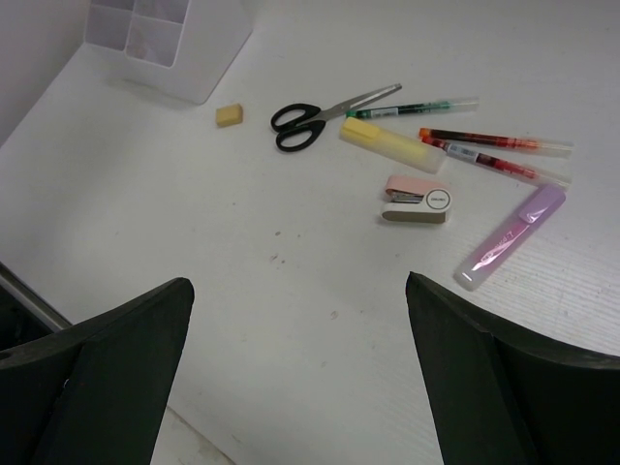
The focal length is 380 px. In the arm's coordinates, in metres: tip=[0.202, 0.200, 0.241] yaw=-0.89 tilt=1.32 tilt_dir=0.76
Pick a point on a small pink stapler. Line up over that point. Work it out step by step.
Small pink stapler: pixel (420, 201)
Going straight down, the gripper lands at: (378, 356)
Error right in the image ≈ 0.055 m
Error up in the image ≈ 0.134 m
Image right, in the arm's axes = (cos(yaw), sin(yaw)) = (cos(-0.89), sin(-0.89)) = (0.629, -0.777)
Image up, in the arm's axes = (-sin(yaw), cos(yaw)) = (0.777, 0.629)
Move = error right × image right + error up × image up = 0.055 × (0.629, -0.777) + 0.134 × (0.777, 0.629) = (0.139, 0.042) m
New position = tip + move = (0.202, 0.200) + (0.139, 0.042) = (0.341, 0.242) m
Distance to move = √(0.139² + 0.042²) = 0.145 m
Lined up before the move (within 0.02 m)? 0.145 ≥ 0.02, so no
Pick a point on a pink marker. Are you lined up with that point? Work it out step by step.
Pink marker: pixel (545, 201)
Going straight down, the gripper lands at: (378, 356)
Error right in the image ≈ 0.161 m
Error up in the image ≈ 0.122 m
Image right, in the arm's axes = (cos(yaw), sin(yaw)) = (cos(-0.89), sin(-0.89)) = (0.629, -0.777)
Image up, in the arm's axes = (-sin(yaw), cos(yaw)) = (0.777, 0.629)
Move = error right × image right + error up × image up = 0.161 × (0.629, -0.777) + 0.122 × (0.777, 0.629) = (0.196, -0.048) m
New position = tip + move = (0.202, 0.200) + (0.196, -0.048) = (0.398, 0.152) m
Distance to move = √(0.196² + (-0.048)²) = 0.202 m
Lined up (within 0.02 m)? 0.202 ≥ 0.02, so no
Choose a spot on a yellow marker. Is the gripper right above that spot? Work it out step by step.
Yellow marker: pixel (403, 149)
Going straight down, the gripper lands at: (378, 356)
Error right in the image ≈ 0.045 m
Error up in the image ≈ 0.200 m
Image right, in the arm's axes = (cos(yaw), sin(yaw)) = (cos(-0.89), sin(-0.89)) = (0.629, -0.777)
Image up, in the arm's axes = (-sin(yaw), cos(yaw)) = (0.777, 0.629)
Move = error right × image right + error up × image up = 0.045 × (0.629, -0.777) + 0.200 × (0.777, 0.629) = (0.184, 0.091) m
New position = tip + move = (0.202, 0.200) + (0.184, 0.091) = (0.386, 0.291) m
Distance to move = √(0.184² + 0.091²) = 0.205 m
Lined up (within 0.02 m)? 0.205 ≥ 0.02, so no
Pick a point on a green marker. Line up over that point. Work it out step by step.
Green marker: pixel (457, 104)
Going straight down, the gripper lands at: (378, 356)
Error right in the image ≈ 0.106 m
Error up in the image ≈ 0.250 m
Image right, in the arm's axes = (cos(yaw), sin(yaw)) = (cos(-0.89), sin(-0.89)) = (0.629, -0.777)
Image up, in the arm's axes = (-sin(yaw), cos(yaw)) = (0.777, 0.629)
Move = error right × image right + error up × image up = 0.106 × (0.629, -0.777) + 0.250 × (0.777, 0.629) = (0.261, 0.075) m
New position = tip + move = (0.202, 0.200) + (0.261, 0.075) = (0.463, 0.275) m
Distance to move = √(0.261² + 0.075²) = 0.272 m
Lined up before the move (within 0.02 m)? 0.272 ≥ 0.02, so no
